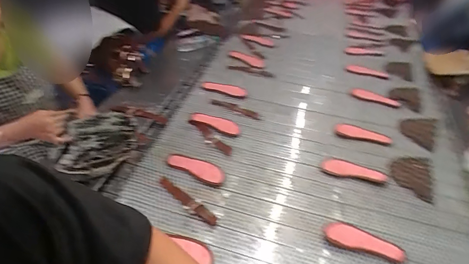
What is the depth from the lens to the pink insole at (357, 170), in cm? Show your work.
Edge pixels: (321, 163), (387, 179)
True size across the line of sight ≈ 24.3 cm
Apparent size = √((387 − 321)² + (179 − 163)²) = 68 px
Focal length ≈ 300 px
Distance from the camera = focal length × true size ÷ apparent size = 300 × 24.3 ÷ 68 = 107.2 cm
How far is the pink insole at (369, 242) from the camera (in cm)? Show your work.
Edge pixels: (323, 230), (406, 254)
True size across the line of sight ≈ 25.3 cm
Apparent size = √((406 − 323)² + (254 − 230)²) = 86 px
Distance from the camera = focal length × true size ÷ apparent size = 300 × 25.3 ÷ 86 = 88.3 cm
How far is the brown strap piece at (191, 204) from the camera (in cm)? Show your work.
Edge pixels: (159, 179), (216, 223)
True size across the line of sight ≈ 23.2 cm
Apparent size = √((216 − 159)² + (223 − 179)²) = 72 px
Distance from the camera = focal length × true size ÷ apparent size = 300 × 23.2 ÷ 72 = 96.7 cm
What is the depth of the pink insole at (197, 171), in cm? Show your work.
Edge pixels: (167, 157), (225, 179)
True size across the line of sight ≈ 21.8 cm
Apparent size = √((225 − 167)² + (179 − 157)²) = 62 px
Distance from the camera = focal length × true size ÷ apparent size = 300 × 21.8 ÷ 62 = 105.5 cm
